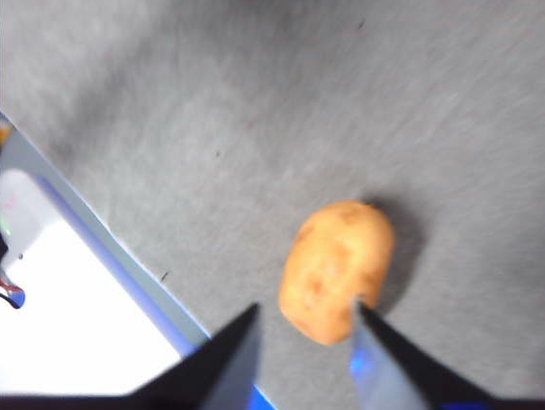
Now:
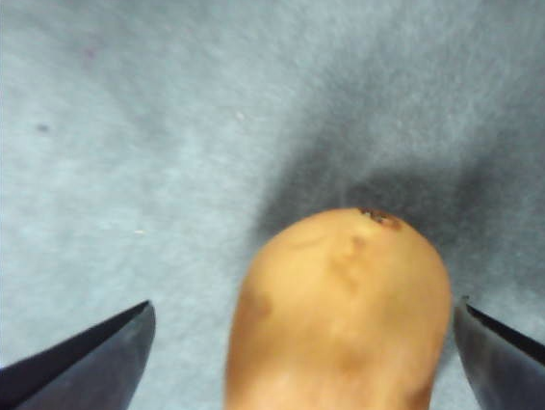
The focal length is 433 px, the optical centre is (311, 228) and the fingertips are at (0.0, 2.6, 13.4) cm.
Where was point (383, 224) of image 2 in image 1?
[367, 206]
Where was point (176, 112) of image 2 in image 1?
[286, 156]
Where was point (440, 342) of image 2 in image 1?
[384, 259]
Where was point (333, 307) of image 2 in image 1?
[339, 229]
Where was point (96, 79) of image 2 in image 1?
[250, 136]
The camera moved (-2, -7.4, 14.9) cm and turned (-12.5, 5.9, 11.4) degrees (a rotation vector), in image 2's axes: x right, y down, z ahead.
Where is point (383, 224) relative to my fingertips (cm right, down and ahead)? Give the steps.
Same point in image 1: (367, 206)
Lens distortion: small
Without the rotation = (367, 206) rotated by (12.5, -5.9, -11.4) degrees = (308, 103)
Shift in y = 103 - 224 = -121 px
Pixels from centre = 103 - 228 = -125 px
Depth = (focal length · move down - pixels from centre · move ahead) / shift = (433 · (-7.4) - (-125) · 14.9) / (-121) = (-3204.2 - (-1862.5)) / (-121) = -1341.7 / (-121) = 11.1 cm
Right of the camera = (x - centre x) · depth / focal length = (383 - 311) · 11.1 / 433 = 1.8 cm
Down from the camera = (y - centre y) · depth / focal length = (224 - 228) · 11.1 / 433 = -0.1 cm
From the fingertips = (right, down, depth) - fingertips = (1.8, -0.1, 11.1) - (0.0, 2.6, 13.4) = (1.8, -2.7, -2.3) cm
Between the fingers? no
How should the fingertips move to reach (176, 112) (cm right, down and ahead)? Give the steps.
Same point in image 1: (286, 156)
Lens distortion: small
Without the rotation = (286, 156) rotated by (12.5, -5.9, -11.4) degrees = (213, 64)
Shift in y = 64 - 112 = -48 px
Pixels from centre = 64 - 228 = -164 px
Depth = (focal length · move down - pixels from centre · move ahead) / shift = (433 · (-7.4) - (-164) · 14.9) / (-48) = (-3204.2 - (-2443.6)) / (-48) = -760.6 / (-48) = 15.8 cm
Right of the camera = (x - centre x) · depth / focal length = (176 - 311) · 15.8 / 433 = -4.9 cm
Down from the camera = (y - centre y) · depth / focal length = (112 - 228) · 15.8 / 433 = -4.2 cm
From the fingertips = (right, down, depth) - fingertips = (-4.9, -4.2, 15.8) - (0.0, 2.6, 13.4) = (-4.9, -6.8, 2.4) cm
Between the fingers? no
